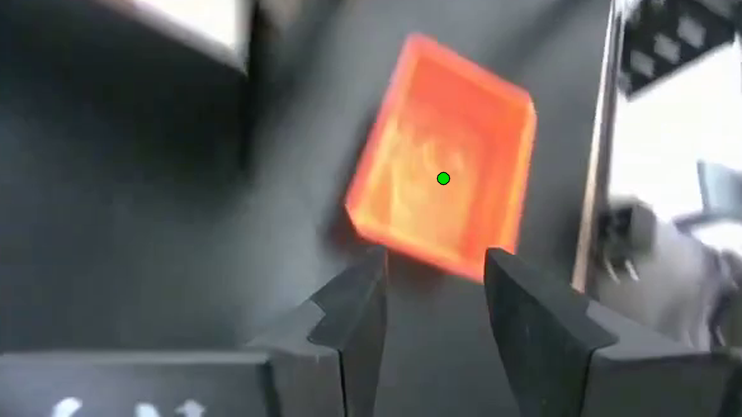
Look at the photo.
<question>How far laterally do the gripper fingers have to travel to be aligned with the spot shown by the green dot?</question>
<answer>2.5 cm right</answer>
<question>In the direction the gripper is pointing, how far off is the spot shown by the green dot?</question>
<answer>approx. 23.7 cm</answer>
